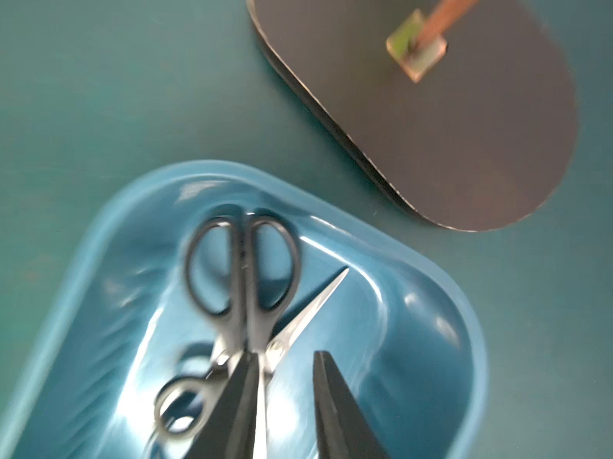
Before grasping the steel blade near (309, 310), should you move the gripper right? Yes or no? yes
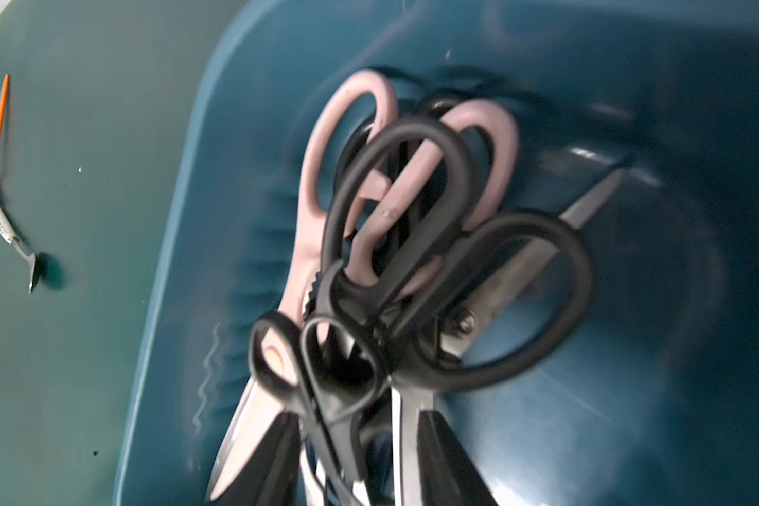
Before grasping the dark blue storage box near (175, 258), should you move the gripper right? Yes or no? no
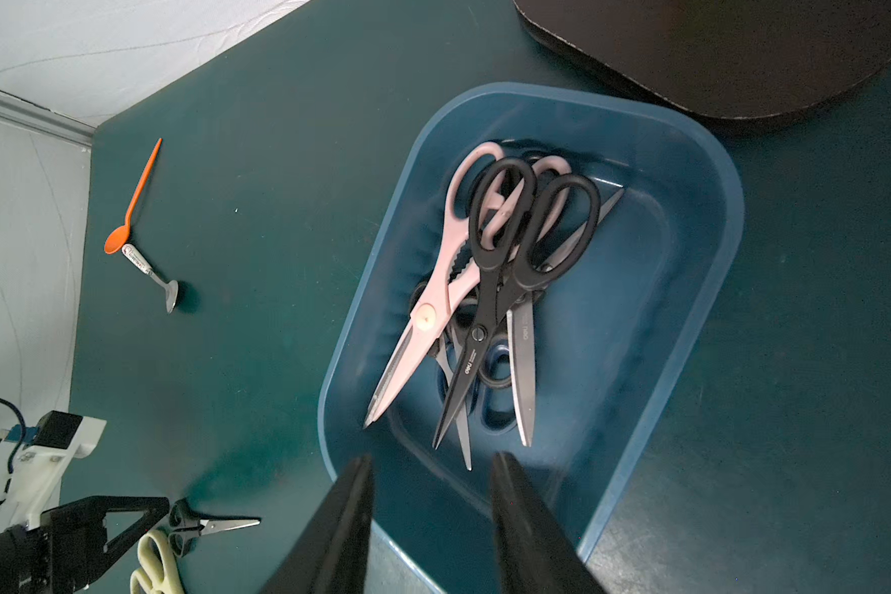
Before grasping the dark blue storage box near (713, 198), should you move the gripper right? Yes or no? yes
